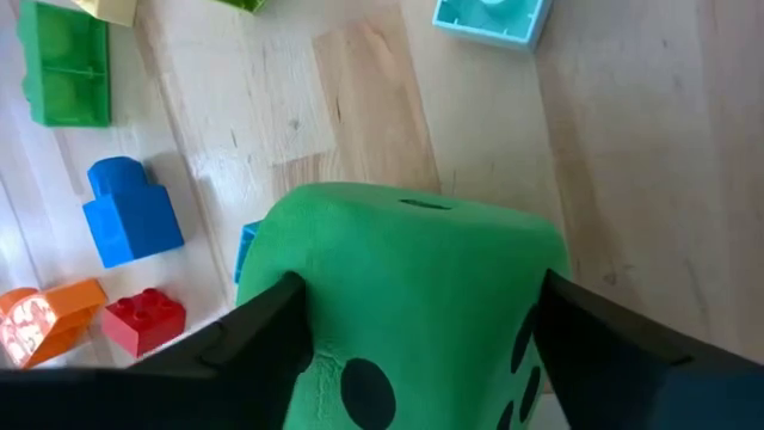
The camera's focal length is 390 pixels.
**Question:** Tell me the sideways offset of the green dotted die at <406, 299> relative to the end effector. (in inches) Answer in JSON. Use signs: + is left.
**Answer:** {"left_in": 0.2}

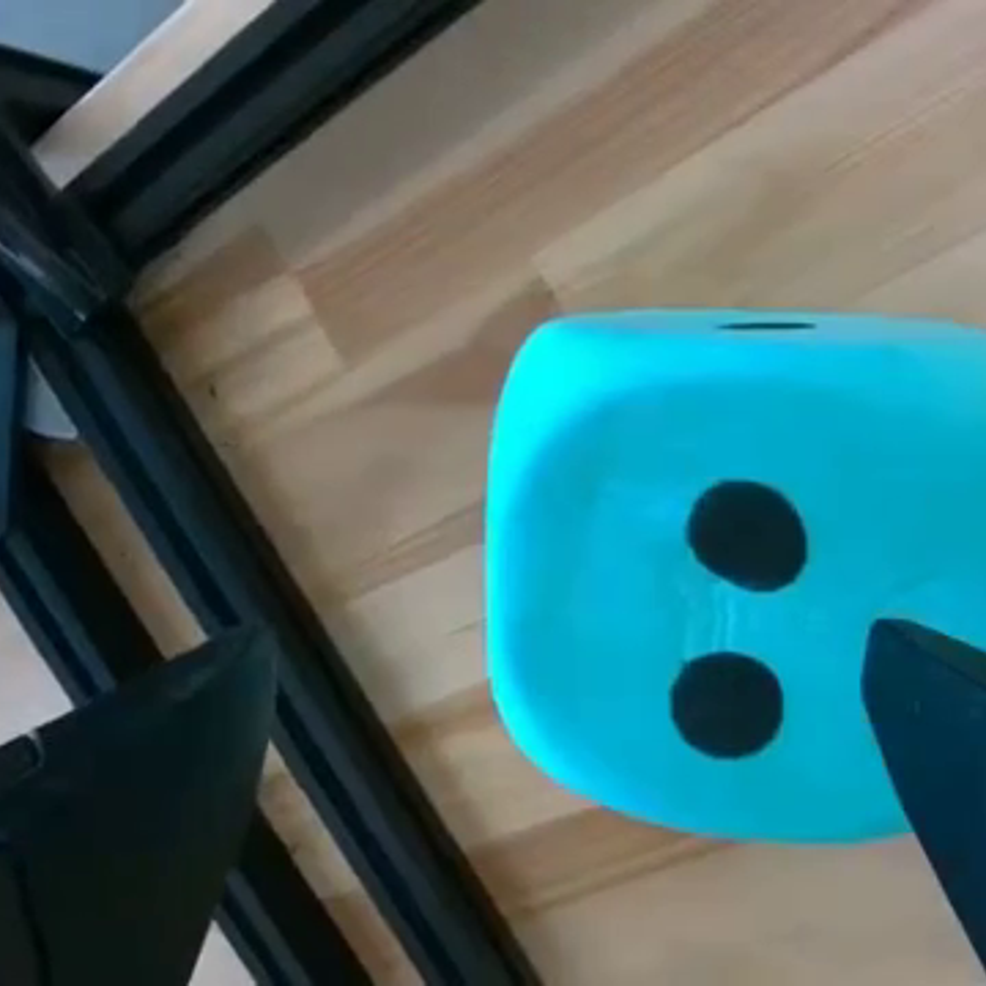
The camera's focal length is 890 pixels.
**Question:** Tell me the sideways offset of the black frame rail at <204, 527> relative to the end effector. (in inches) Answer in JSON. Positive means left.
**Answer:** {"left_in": 3.4}

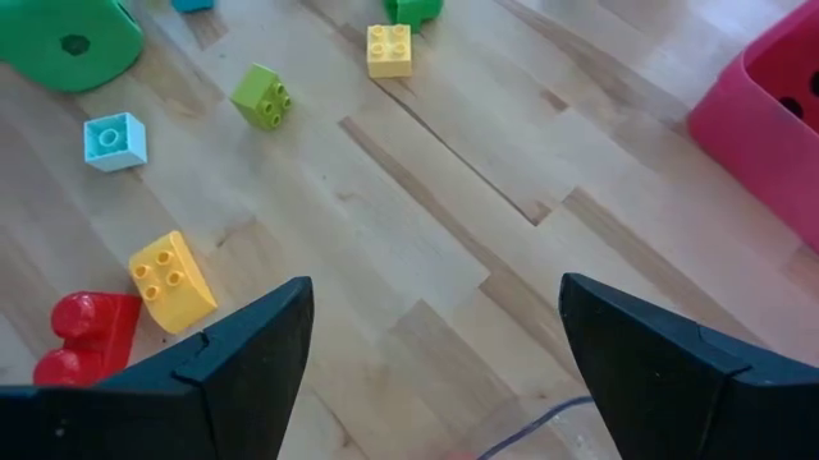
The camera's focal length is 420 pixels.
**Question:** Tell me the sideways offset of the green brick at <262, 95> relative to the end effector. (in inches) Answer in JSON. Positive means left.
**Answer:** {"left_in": 4.3}

